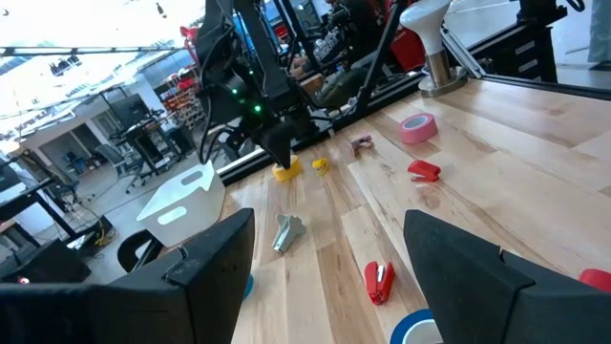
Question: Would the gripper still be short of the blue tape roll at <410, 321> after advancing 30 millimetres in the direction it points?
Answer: Yes

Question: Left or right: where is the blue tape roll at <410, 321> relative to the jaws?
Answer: Going by the photo, right.

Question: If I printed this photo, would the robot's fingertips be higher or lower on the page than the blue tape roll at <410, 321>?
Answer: The robot's fingertips are higher in the photo.

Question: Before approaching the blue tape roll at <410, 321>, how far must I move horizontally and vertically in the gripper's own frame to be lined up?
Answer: Shift 66 millimetres right and 125 millimetres down.

